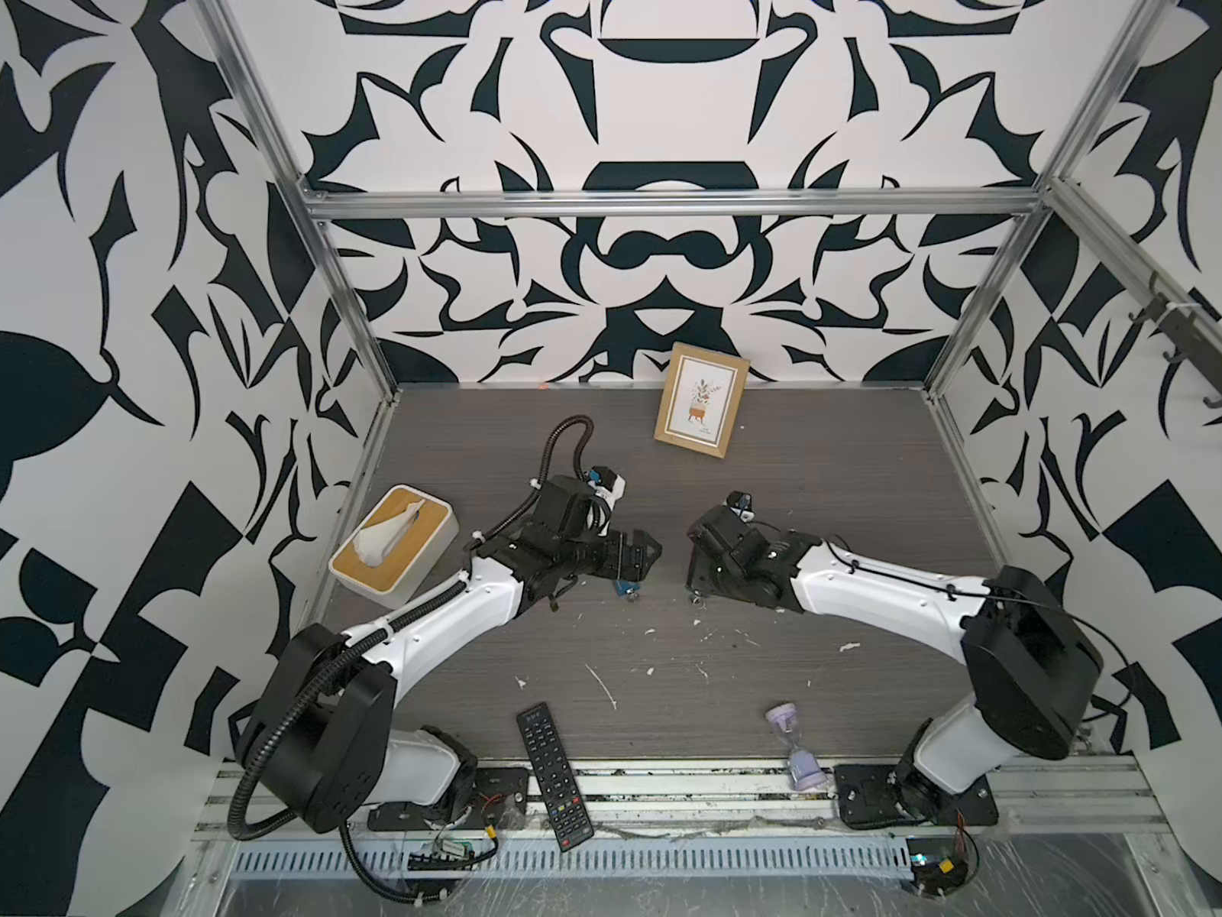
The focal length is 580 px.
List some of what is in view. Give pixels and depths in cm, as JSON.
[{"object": "wooden picture frame", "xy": [700, 396], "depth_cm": 109.7}, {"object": "purple hourglass timer", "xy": [806, 776], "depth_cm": 74.7}, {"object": "black remote control", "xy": [569, 818], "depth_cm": 73.0}, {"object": "white cable duct", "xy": [294, 857], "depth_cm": 71.4}]
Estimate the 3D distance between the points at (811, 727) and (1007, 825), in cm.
25.2
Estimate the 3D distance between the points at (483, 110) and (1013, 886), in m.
1.244
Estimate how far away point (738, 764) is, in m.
0.791
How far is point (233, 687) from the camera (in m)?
0.807
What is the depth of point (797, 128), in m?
0.883
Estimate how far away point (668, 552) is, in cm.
83.3
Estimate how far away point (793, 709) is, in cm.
80.2
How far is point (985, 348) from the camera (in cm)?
113.7
